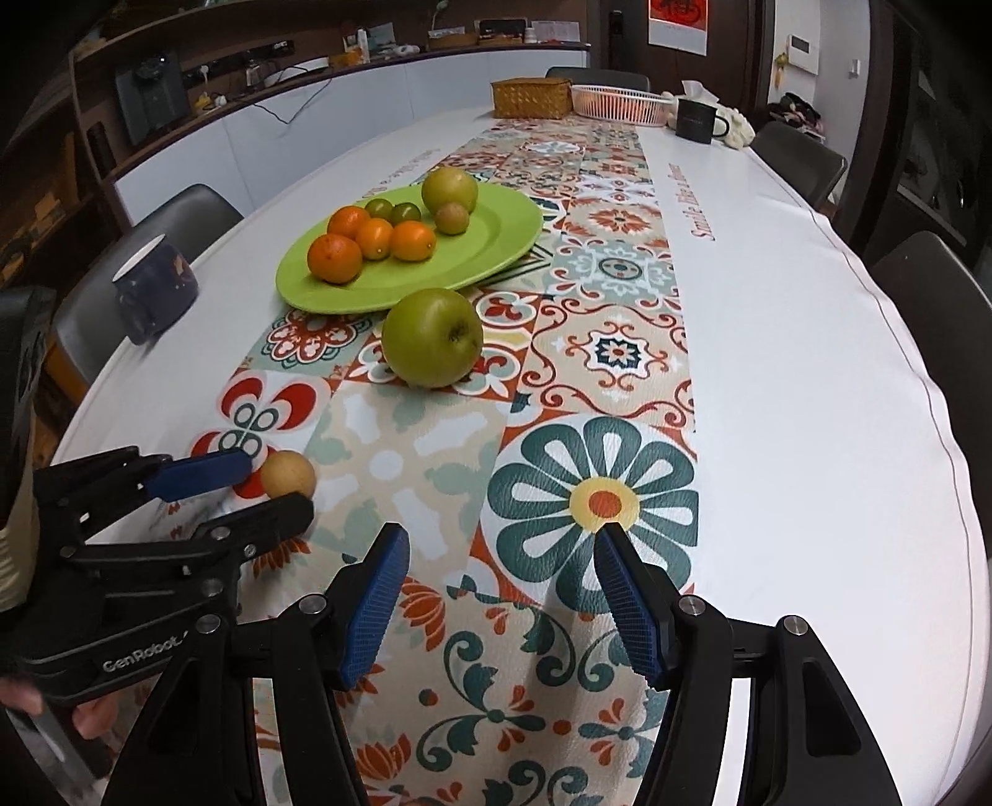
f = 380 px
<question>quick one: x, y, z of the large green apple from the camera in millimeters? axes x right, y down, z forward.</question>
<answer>(-30, -38, 162)</answer>
